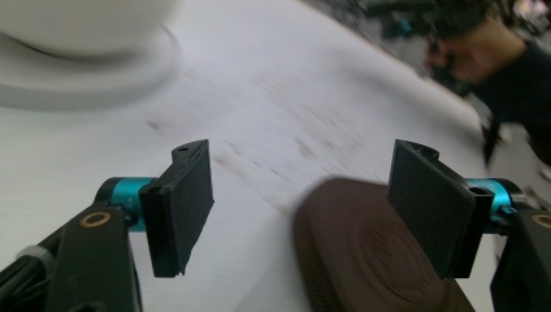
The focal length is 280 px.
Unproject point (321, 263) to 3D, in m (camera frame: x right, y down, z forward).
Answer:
(0.026, 0.062, 0.162)

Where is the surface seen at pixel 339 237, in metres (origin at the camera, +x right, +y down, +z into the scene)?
(0.041, 0.052, 0.179)

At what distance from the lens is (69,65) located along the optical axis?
0.598ft

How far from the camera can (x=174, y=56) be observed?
241mm

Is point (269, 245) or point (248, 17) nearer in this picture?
point (269, 245)

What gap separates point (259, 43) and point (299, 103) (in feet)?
0.399

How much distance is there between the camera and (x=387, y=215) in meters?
0.213

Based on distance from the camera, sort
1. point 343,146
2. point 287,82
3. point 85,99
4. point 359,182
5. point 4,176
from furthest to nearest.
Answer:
point 287,82
point 343,146
point 359,182
point 85,99
point 4,176

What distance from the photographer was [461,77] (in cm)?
38.0

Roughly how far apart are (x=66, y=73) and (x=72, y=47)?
18 millimetres

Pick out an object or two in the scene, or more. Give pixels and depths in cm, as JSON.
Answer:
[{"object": "pouch", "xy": [371, 259], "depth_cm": 17.7}]

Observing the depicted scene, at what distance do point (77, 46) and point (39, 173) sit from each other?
8.0 cm

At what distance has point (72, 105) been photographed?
0.172 m

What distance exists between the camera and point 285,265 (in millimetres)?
155

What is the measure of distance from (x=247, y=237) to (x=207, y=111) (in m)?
0.111

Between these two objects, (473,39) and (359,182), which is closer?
(359,182)

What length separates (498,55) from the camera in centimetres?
33.8

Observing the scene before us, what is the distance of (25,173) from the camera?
0.452ft
